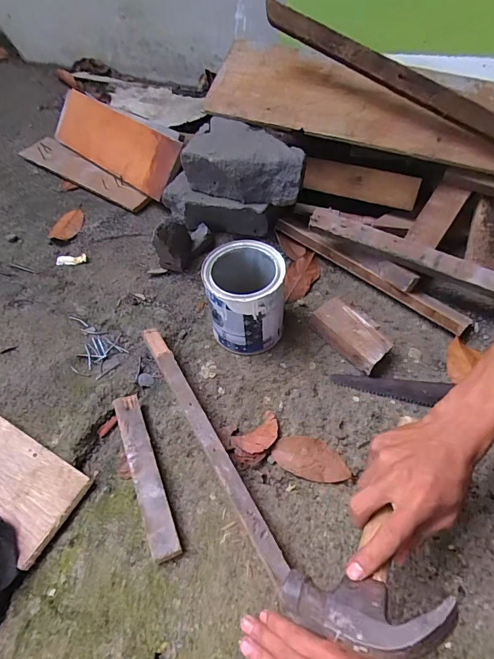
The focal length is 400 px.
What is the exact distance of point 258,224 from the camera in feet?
2.319

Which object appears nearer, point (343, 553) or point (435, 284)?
point (343, 553)

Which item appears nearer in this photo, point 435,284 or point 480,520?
point 480,520

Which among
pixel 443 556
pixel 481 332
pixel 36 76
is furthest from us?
pixel 36 76

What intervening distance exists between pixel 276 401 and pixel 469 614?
1.007 ft

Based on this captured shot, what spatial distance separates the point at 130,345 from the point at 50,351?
12.2 cm

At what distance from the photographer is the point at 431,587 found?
426 millimetres

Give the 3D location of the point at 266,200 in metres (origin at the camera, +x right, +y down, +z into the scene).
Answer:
(0.033, -0.214, 0.662)

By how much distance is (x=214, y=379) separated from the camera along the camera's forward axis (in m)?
0.574

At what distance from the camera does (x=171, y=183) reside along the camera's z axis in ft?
2.301

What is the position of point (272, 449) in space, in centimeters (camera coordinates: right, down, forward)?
(3.4, 15.8, 52.3)

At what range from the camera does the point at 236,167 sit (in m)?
0.617

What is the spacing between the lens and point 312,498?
0.485m

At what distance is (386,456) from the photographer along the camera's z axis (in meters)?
0.362

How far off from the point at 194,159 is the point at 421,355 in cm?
46.3

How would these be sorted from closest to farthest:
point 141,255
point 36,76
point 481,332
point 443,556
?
point 443,556 < point 481,332 < point 141,255 < point 36,76

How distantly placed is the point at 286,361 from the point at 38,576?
0.397 metres

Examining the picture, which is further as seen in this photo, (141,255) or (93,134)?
(93,134)

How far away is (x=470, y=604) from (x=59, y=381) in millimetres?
578

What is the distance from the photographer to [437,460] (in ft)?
1.135

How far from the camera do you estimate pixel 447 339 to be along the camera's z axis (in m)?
0.603

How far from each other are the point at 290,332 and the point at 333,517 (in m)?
0.263

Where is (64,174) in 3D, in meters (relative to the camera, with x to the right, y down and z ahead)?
(-0.375, -0.318, 0.819)
